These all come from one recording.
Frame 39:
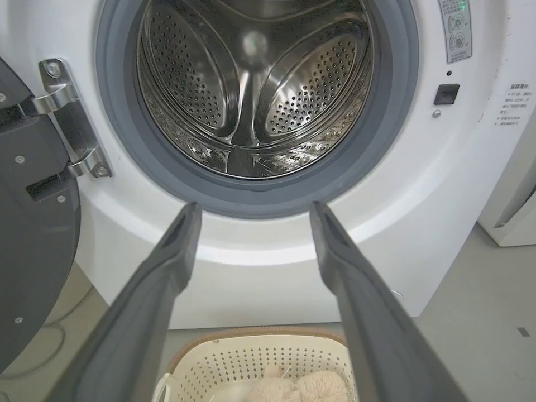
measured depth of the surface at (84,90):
282 mm
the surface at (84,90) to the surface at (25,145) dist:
82 mm
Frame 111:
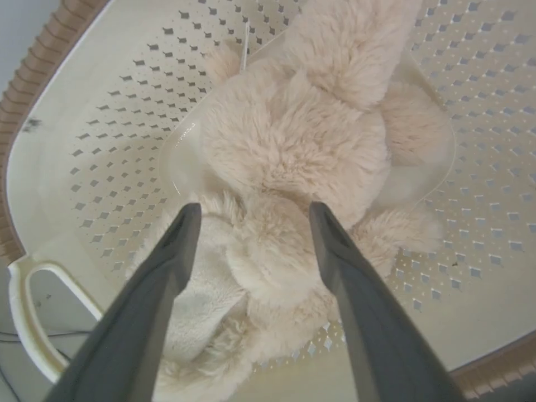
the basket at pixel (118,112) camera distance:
181 mm
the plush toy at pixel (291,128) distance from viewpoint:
140 mm
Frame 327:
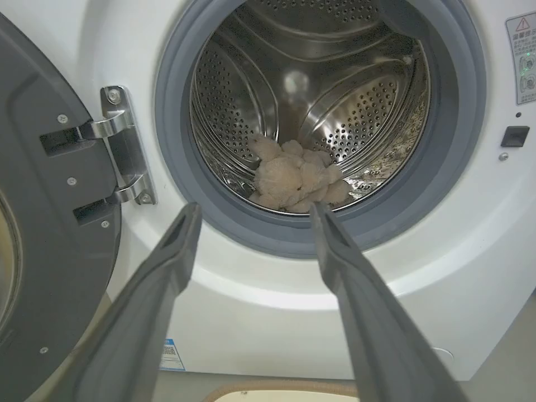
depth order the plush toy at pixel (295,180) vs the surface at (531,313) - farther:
The surface at (531,313)
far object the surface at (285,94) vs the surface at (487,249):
The surface at (285,94)
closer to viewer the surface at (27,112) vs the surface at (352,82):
The surface at (27,112)
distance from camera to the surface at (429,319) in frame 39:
588 mm
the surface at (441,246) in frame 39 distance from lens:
426 mm
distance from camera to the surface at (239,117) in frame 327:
560 mm
